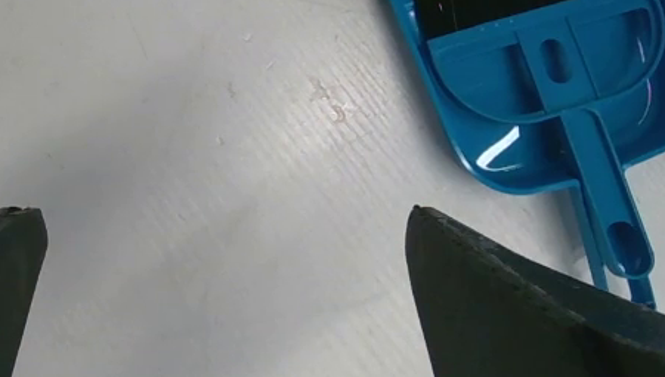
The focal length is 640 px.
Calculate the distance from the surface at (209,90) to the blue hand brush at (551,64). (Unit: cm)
Around 15.8 centimetres, point to point.
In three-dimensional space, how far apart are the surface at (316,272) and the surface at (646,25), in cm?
Estimated: 18.8 centimetres.
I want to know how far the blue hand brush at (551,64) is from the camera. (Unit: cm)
Depth: 31.0 centimetres.
